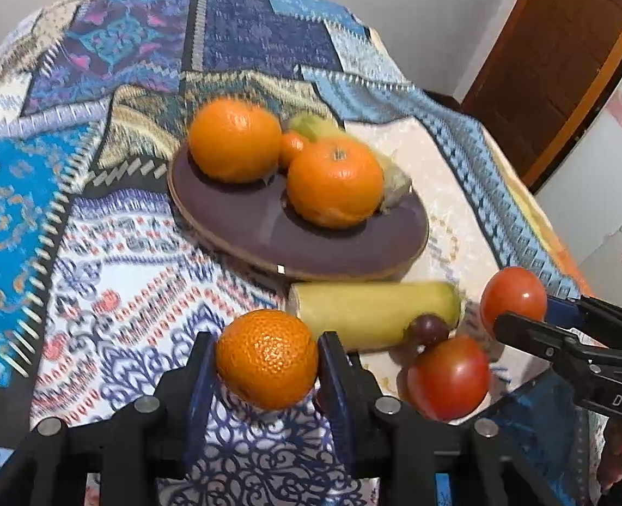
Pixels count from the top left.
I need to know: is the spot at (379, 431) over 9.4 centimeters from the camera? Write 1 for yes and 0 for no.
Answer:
0
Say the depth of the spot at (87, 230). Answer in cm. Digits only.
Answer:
17.5
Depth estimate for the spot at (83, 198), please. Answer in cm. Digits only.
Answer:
18.9
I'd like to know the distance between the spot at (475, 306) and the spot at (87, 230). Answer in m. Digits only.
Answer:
0.275
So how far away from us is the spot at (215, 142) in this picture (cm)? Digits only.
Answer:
20.1
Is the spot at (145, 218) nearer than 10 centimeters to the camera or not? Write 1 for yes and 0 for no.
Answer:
0
